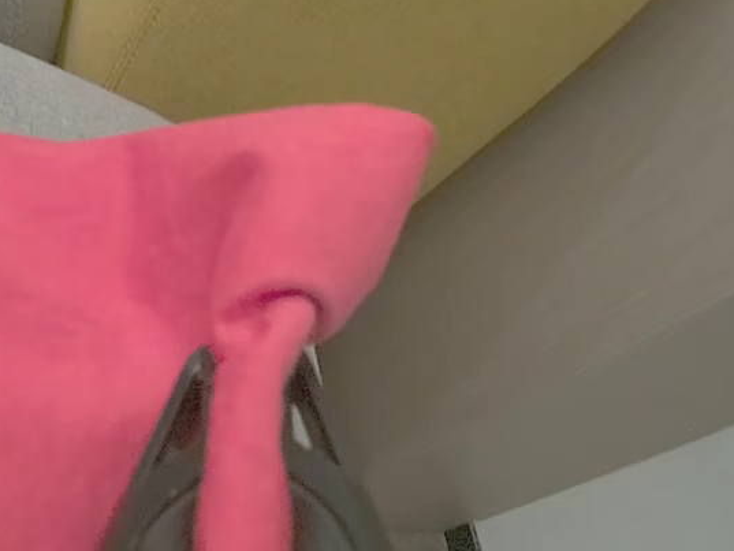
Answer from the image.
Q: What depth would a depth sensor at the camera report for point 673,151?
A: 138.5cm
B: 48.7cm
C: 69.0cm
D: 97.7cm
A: B: 48.7cm
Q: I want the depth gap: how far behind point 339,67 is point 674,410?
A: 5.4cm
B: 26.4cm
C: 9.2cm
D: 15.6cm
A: D: 15.6cm
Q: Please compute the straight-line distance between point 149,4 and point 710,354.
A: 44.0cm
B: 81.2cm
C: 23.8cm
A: A: 44.0cm
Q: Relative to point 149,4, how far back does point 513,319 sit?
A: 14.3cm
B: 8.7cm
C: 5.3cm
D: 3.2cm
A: A: 14.3cm
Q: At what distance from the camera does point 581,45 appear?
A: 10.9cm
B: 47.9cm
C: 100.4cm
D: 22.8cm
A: B: 47.9cm
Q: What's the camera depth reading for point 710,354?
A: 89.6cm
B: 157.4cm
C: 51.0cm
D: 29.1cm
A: C: 51.0cm
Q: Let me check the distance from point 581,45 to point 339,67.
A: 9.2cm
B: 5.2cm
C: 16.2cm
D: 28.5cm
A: C: 16.2cm
